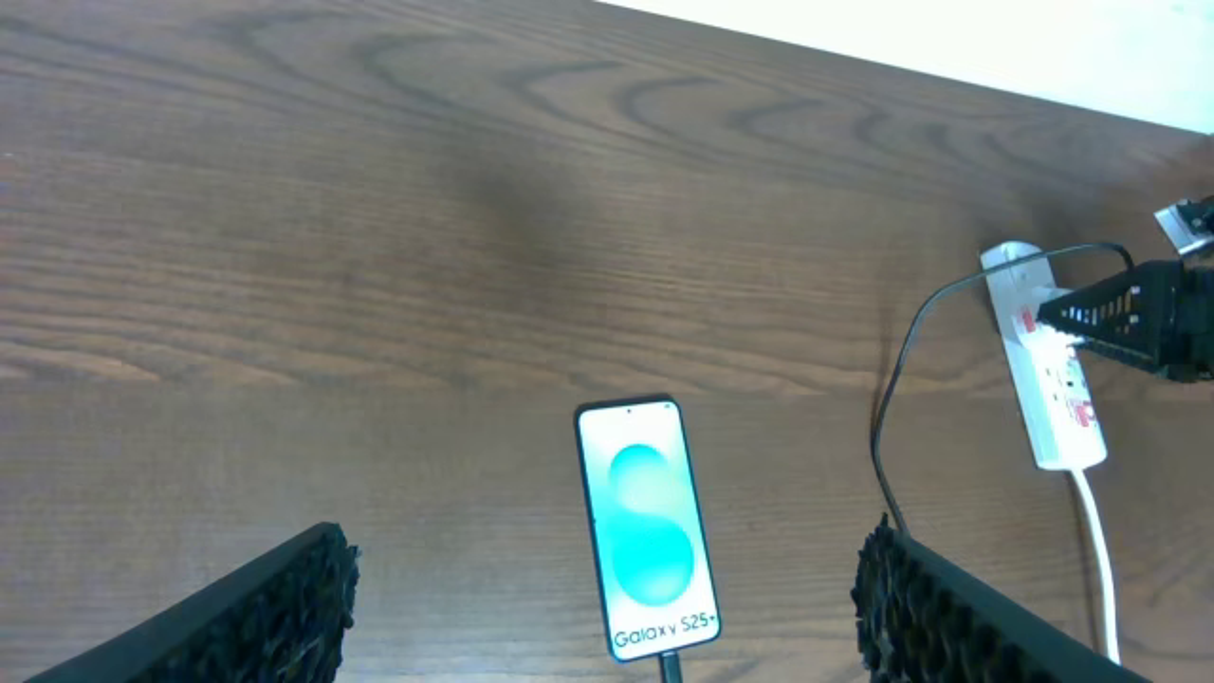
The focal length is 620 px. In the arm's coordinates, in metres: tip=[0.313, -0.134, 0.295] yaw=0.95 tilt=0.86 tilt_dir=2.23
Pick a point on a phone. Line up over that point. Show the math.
Phone: pixel (642, 505)
Where the gripper would land: (447, 566)
Offset right in the image ≈ 0.119 m
Offset up in the image ≈ 0.038 m
Image right, in the arm's axes = (cos(yaw), sin(yaw)) = (cos(0.95), sin(0.95)) = (0.582, 0.813)
Image up, in the arm's axes = (-sin(yaw), cos(yaw)) = (-0.813, 0.582)
Move = offset right · image right + offset up · image up = 0.119 · (0.582, 0.813) + 0.038 · (-0.813, 0.582) = (0.038, 0.119) m
New position = tip + move = (0.313, -0.134) + (0.038, 0.119) = (0.351, -0.015) m
Distance to move = √(0.038² + 0.119²) = 0.125 m
Lined up to begin with (within 0.02 m)? 0.125 ≥ 0.02, so no
